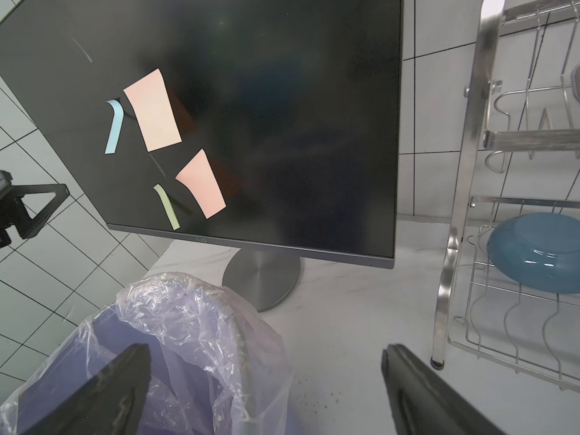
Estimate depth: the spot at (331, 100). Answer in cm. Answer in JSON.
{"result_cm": 22.4}
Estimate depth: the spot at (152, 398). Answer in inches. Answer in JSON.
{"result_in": 11.8}
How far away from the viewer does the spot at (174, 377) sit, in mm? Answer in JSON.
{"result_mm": 308}
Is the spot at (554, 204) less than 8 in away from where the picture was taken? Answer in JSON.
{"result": false}
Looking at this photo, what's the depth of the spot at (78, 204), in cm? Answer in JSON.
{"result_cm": 62.7}
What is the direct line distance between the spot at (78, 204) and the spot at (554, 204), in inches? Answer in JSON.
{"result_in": 40.0}
